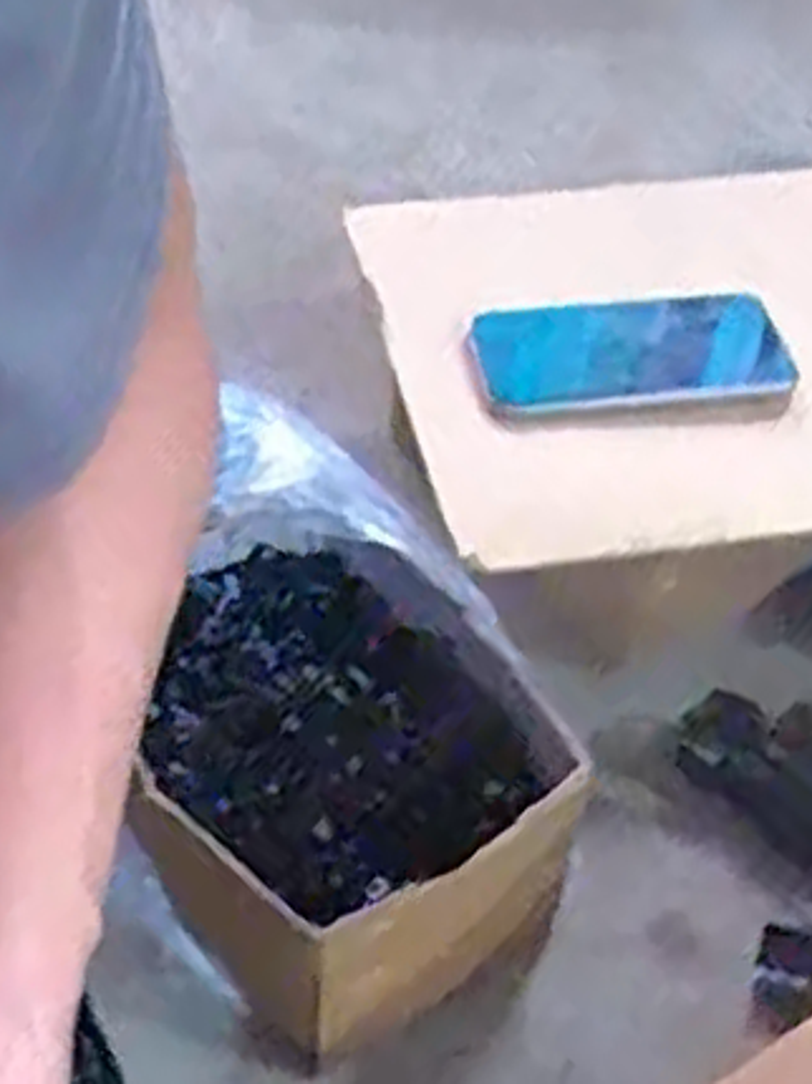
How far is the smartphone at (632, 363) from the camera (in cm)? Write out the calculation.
Opposite edges: (474, 367), (782, 341)
Real size across the line of sight ≈ 14.9 cm
Apparent size = √((782 - 474)² + (367 - 341)²) = 309 px
Focal length ≈ 1490 px
Depth = focal length × real size / apparent size = 1490 × 14.9 / 309 = 71.8 cm
